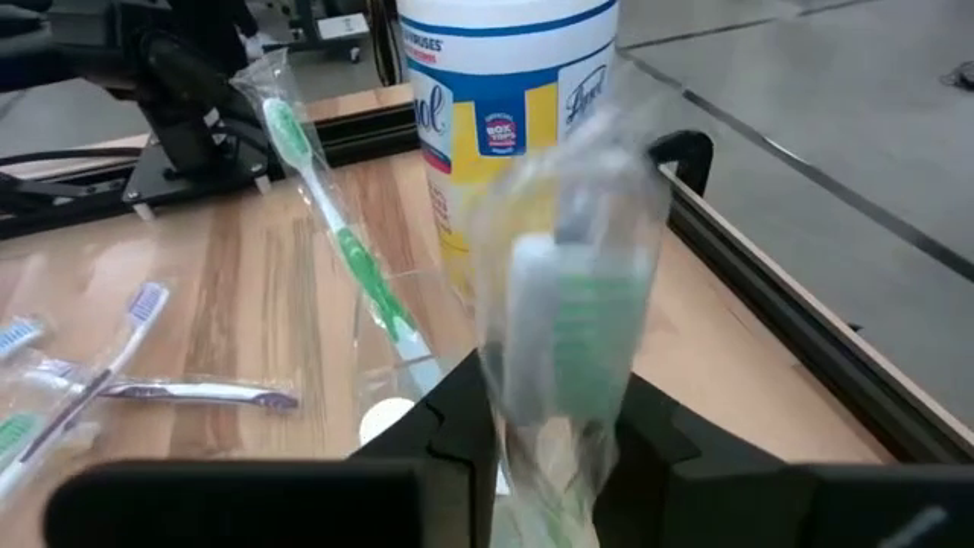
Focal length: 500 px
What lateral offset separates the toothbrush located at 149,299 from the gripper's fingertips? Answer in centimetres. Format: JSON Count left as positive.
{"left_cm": 23.7}
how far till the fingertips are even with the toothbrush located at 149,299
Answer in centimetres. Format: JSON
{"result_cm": 20.6}
